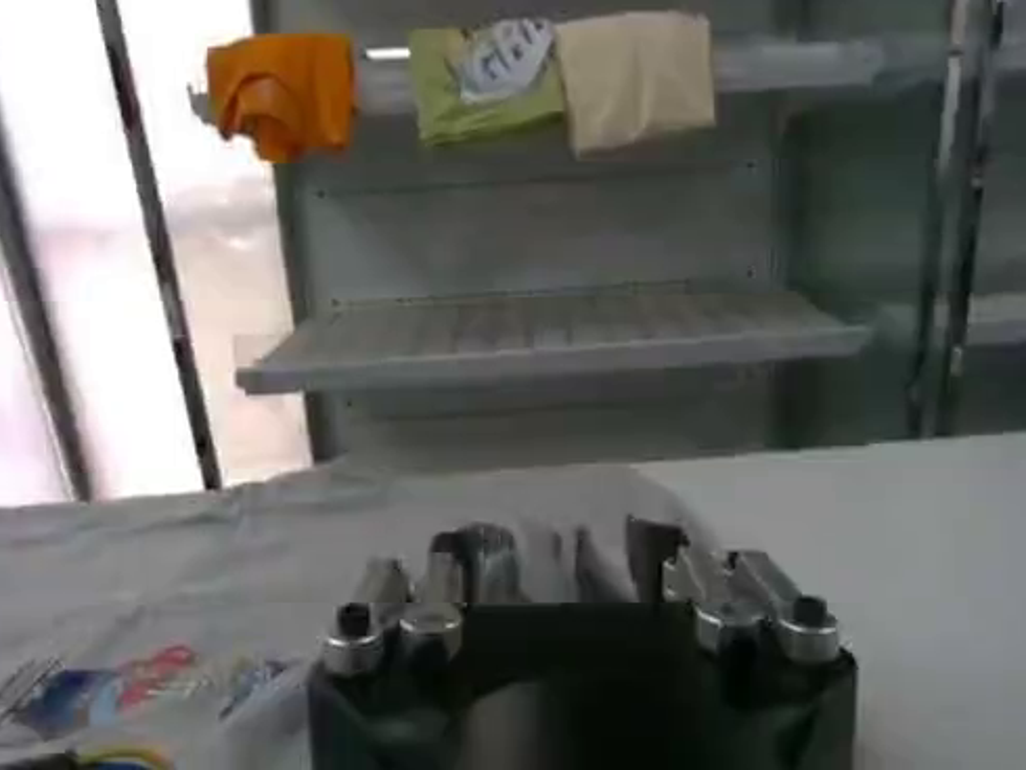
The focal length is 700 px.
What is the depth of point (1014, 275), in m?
1.247
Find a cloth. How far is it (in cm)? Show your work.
Position in the image: (633, 57)
Opposite edges: (565, 89), (710, 66)
Size in the image = √((710 - 565)² + (89 - 66)²) = 147 px
True size ≈ 18.6 cm
Distance from the camera = focal length × true size / size in the image = 700 × 18.6 / 147 = 88.6 cm
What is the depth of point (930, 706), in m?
0.246
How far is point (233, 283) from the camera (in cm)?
152.7
